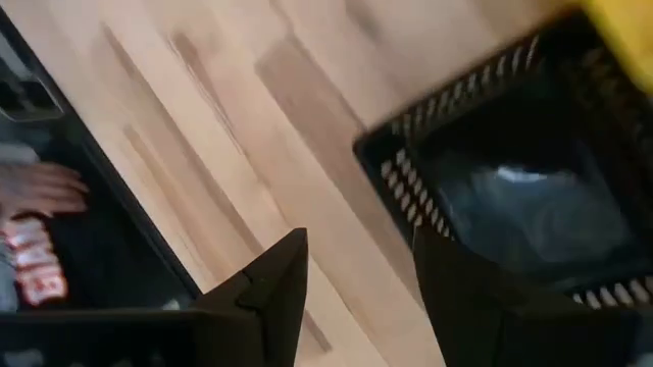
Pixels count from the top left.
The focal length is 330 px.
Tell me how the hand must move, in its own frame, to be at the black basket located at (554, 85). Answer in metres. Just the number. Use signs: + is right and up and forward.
0.109, 0.044, 0.088
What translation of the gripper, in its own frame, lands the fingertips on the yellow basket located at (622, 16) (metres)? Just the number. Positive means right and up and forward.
0.130, 0.076, 0.081
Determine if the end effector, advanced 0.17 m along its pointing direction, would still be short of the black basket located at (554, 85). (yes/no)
No
